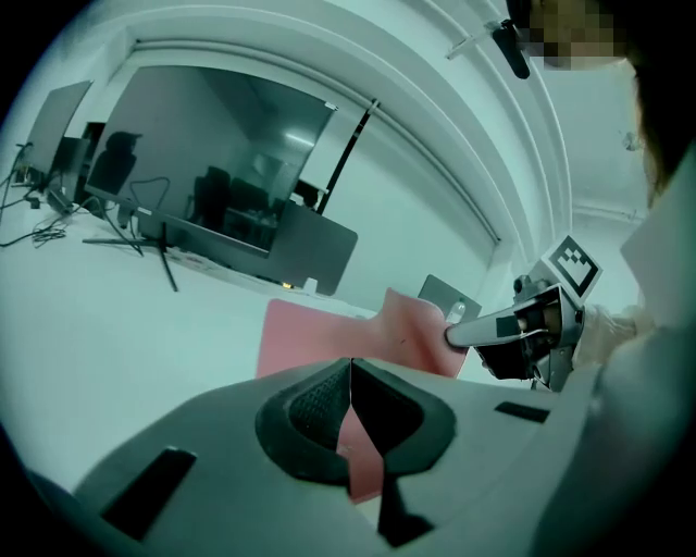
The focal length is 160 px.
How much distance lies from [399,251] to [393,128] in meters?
0.764

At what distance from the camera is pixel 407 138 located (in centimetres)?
81.0

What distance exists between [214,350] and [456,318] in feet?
3.071

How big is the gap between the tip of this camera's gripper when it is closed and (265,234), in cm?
29.9

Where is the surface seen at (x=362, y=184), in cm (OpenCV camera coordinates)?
(6.7, -48.7, 79.9)

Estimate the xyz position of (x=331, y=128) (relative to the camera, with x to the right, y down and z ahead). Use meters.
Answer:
(-0.094, -0.744, 0.659)

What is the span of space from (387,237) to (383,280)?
0.258 meters

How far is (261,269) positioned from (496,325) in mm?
534

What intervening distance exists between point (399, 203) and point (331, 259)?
64.3cm

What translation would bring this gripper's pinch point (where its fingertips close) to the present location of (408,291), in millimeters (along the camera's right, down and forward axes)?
(397, 47, 989)

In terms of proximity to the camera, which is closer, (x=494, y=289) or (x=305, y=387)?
(x=305, y=387)

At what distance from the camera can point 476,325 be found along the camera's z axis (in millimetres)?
135

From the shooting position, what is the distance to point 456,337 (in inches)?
5.86

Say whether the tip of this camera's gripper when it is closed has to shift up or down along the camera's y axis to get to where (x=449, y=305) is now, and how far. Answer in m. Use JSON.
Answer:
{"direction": "down", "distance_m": 0.113}

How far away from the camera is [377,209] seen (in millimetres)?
868

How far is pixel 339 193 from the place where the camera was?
0.770m

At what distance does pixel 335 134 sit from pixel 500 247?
1.944 metres

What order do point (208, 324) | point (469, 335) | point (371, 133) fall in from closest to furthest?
point (469, 335), point (208, 324), point (371, 133)

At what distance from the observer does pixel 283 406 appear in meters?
0.052

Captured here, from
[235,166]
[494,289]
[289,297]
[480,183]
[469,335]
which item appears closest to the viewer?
[469,335]

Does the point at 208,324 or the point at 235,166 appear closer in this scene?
the point at 208,324

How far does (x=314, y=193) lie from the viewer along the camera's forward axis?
2.388ft

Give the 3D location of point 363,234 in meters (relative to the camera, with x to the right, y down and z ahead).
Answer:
(0.075, -0.230, 0.875)

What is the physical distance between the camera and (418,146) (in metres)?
0.836

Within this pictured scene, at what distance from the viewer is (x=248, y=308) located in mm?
300

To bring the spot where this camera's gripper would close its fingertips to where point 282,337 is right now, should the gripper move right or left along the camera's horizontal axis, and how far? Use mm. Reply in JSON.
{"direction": "left", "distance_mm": 124}

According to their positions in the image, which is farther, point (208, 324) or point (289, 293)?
point (289, 293)
